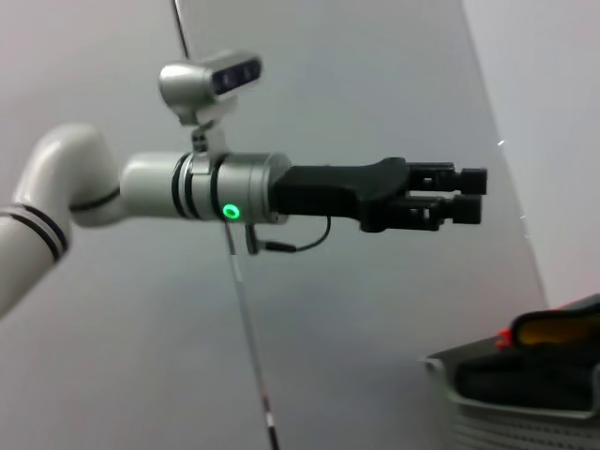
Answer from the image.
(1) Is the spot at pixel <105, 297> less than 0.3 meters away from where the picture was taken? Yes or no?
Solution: No.
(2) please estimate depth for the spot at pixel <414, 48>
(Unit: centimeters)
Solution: Around 79 centimeters.
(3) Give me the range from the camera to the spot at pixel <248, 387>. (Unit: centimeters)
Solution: 66 centimeters, roughly.
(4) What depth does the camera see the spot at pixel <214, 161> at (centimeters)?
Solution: Close to 46 centimeters.
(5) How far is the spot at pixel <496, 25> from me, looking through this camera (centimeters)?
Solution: 78 centimeters or so.
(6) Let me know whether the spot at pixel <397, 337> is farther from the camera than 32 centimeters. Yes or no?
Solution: Yes.
